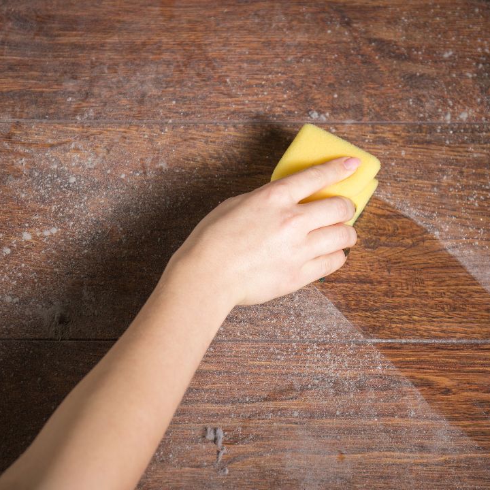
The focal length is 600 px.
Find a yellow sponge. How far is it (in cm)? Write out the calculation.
Pixel: (324, 152)
Opposite edges: (288, 145), (375, 189)
Size in pixels = √((375 - 288)² + (189 - 145)²) = 97 px
Actual size ≈ 7.0 cm
Distance = focal length · actual size / size in pixels = 600 · 7.0 / 97 = 43.3 cm
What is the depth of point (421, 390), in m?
0.448
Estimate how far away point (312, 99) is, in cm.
48.5
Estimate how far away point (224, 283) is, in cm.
38.9
